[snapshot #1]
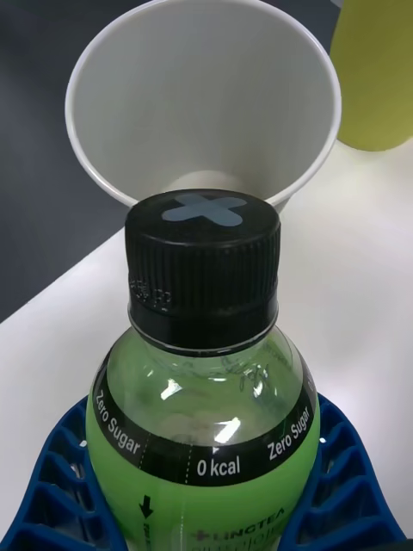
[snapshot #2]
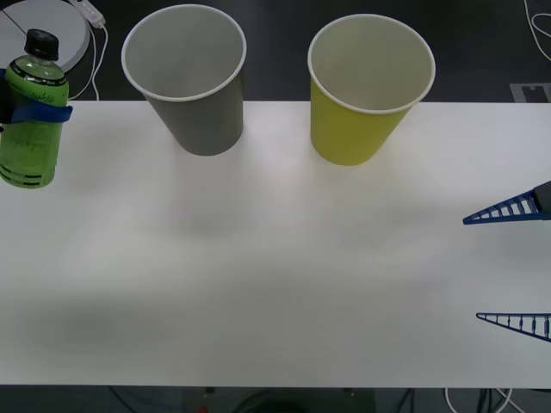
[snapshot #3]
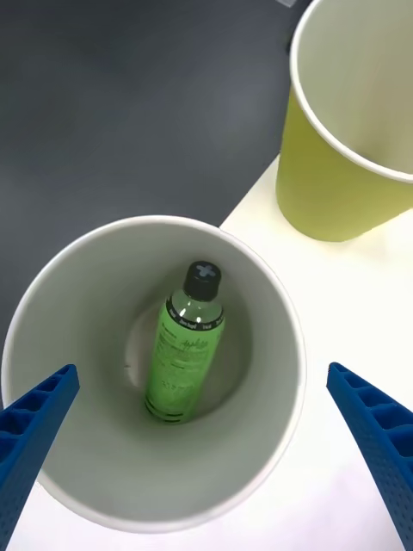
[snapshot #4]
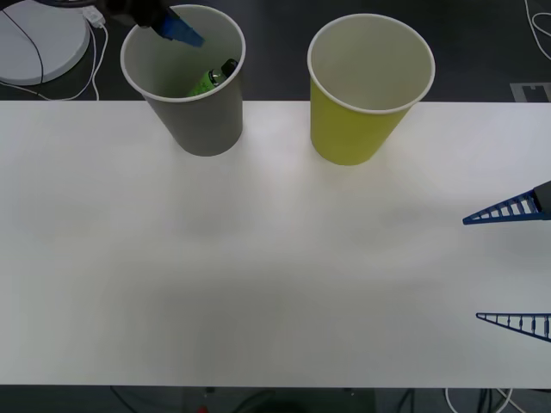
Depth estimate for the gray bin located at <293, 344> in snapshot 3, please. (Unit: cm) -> 23.5 cm
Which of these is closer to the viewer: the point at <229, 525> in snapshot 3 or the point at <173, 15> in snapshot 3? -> The point at <229, 525> in snapshot 3
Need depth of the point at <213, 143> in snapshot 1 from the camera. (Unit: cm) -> 42.4 cm
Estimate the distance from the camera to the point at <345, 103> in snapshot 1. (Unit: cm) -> 44.7 cm
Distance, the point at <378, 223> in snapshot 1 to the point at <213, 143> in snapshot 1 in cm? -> 25.4 cm
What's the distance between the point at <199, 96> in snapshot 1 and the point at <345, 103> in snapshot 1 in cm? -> 21.2 cm
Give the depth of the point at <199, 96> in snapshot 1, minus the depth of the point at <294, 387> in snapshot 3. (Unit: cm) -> 13.6 cm
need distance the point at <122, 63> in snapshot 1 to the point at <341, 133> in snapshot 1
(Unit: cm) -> 34.1 cm
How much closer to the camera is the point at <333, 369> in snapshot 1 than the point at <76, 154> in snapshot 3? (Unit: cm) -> 92.7 cm
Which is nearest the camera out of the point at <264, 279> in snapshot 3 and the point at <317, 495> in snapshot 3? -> The point at <264, 279> in snapshot 3
